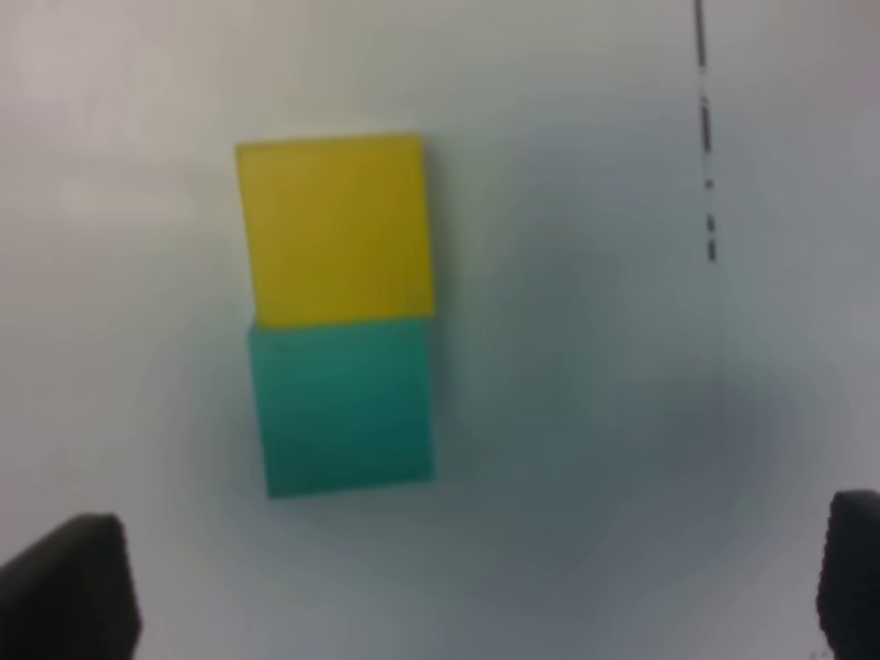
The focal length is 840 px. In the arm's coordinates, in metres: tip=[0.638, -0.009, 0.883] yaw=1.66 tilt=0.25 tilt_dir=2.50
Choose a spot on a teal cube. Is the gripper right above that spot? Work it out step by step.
Teal cube: pixel (344, 391)
Going straight down, the gripper lands at: (384, 381)
Offset right in the image ≈ -0.009 m
Offset up in the image ≈ -0.002 m
Image right, in the arm's axes = (cos(yaw), sin(yaw)) = (cos(1.66), sin(1.66)) = (-0.089, 0.996)
Image up, in the arm's axes = (-sin(yaw), cos(yaw)) = (-0.996, -0.089)
Move = offset right × image right + offset up × image up = -0.009 × (-0.089, 0.996) + (-0.002) × (-0.996, -0.089) = (0.003, -0.009) m
Target = tip + move = (0.638, -0.009) + (0.003, -0.009) = (0.641, -0.018) m
Distance to move = √(0.003² + (-0.009)²) = 0.009 m
Lined up (within 0.02 m)? 0.009 < 0.02, so yes
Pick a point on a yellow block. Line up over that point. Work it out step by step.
Yellow block: pixel (334, 206)
Going straight down, the gripper lands at: (384, 381)
Offset right in the image ≈ -0.011 m
Offset up in the image ≈ 0.042 m
Image right, in the arm's axes = (cos(yaw), sin(yaw)) = (cos(1.66), sin(1.66)) = (-0.089, 0.996)
Image up, in the arm's axes = (-sin(yaw), cos(yaw)) = (-0.996, -0.089)
Move = offset right × image right + offset up × image up = -0.011 × (-0.089, 0.996) + 0.042 × (-0.996, -0.089) = (-0.041, -0.015) m
Target = tip + move = (0.638, -0.009) + (-0.041, -0.015) = (0.597, -0.024) m
Distance to move = √((-0.041)² + (-0.015)²) = 0.044 m
Lined up before the move (within 0.02 m)? 0.044 ≥ 0.02, so no
